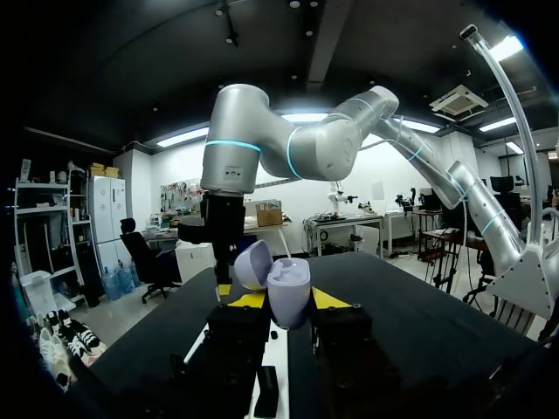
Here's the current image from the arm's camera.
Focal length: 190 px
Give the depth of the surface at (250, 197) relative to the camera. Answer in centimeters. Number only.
311.0

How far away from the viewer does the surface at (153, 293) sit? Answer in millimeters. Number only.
1908

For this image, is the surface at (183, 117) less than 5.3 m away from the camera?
Yes

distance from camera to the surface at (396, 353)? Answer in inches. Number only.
7.1

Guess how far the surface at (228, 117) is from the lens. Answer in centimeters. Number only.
23.9

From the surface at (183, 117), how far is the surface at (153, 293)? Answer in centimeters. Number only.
304.8

